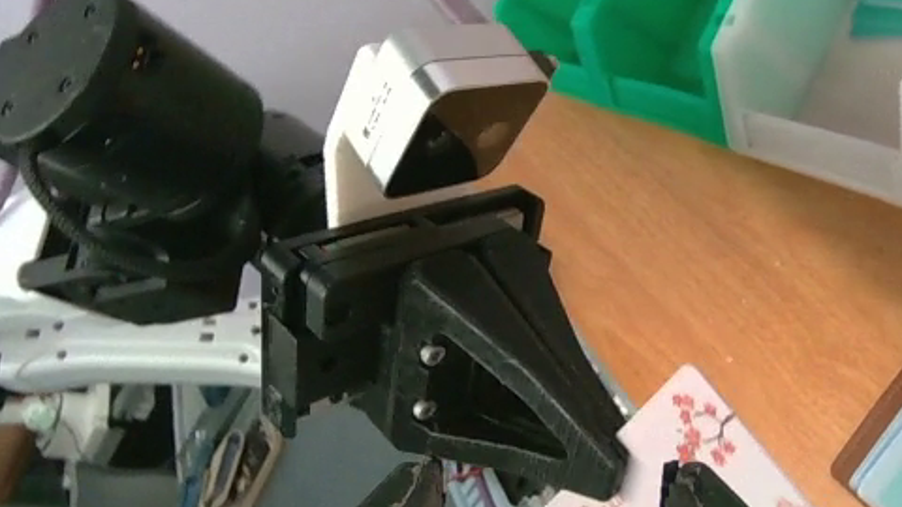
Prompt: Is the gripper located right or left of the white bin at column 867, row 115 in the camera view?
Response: left

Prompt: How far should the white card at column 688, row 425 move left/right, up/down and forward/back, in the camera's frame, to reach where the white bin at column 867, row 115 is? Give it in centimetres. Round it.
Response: right by 14 / up by 11 / forward by 22

